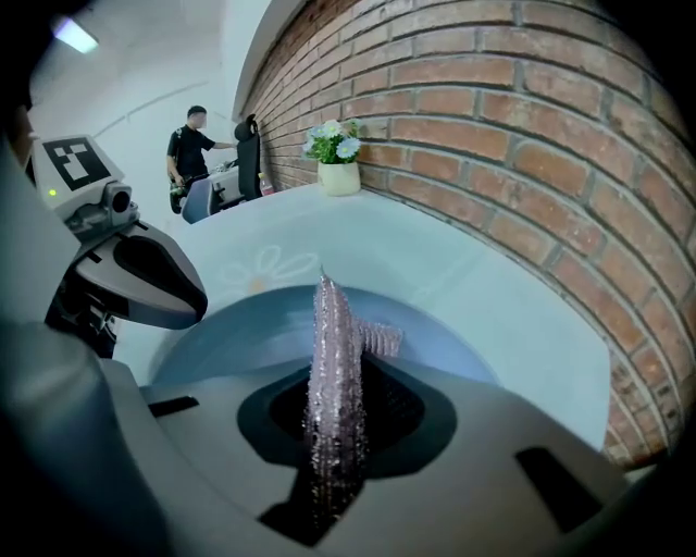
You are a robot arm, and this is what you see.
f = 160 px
In camera coordinates, the plate at pixel (244, 325) has a depth of 0.121 m.
Along the camera's viewing axis, the point at (449, 306) is 0.151 m out.
The 3D distance between the plate at pixel (244, 325) and the point at (331, 311) comes to 0.083 m.
